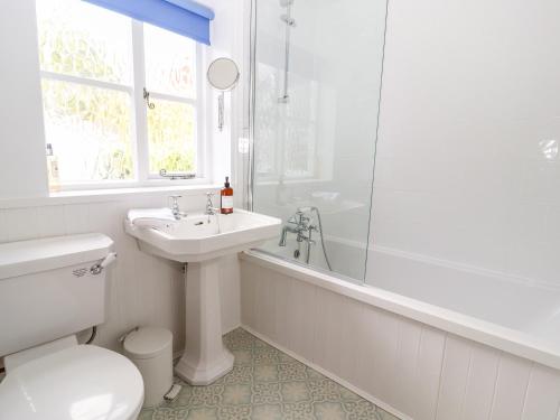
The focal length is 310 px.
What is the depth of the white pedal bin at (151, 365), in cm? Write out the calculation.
Opposite edges: (147, 326), (148, 407)
True span ≈ 37.5 cm
Apparent span = √((148 − 147)² + (407 − 326)²) = 81 px
Distance = focal length × true span / apparent span = 310 × 37.5 / 81 = 143.5 cm
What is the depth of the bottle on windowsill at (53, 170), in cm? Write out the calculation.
Opposite edges: (50, 143), (55, 191)
True span ≈ 21.6 cm
Apparent span = √((55 − 50)² + (191 − 143)²) = 48 px
Distance = focal length × true span / apparent span = 310 × 21.6 / 48 = 139.5 cm
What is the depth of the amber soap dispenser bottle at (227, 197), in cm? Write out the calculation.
Opposite edges: (227, 176), (226, 214)
True span ≈ 22.0 cm
Apparent span = √((227 − 226)² + (214 − 176)²) = 38 px
Distance = focal length × true span / apparent span = 310 × 22.0 / 38 = 179.5 cm
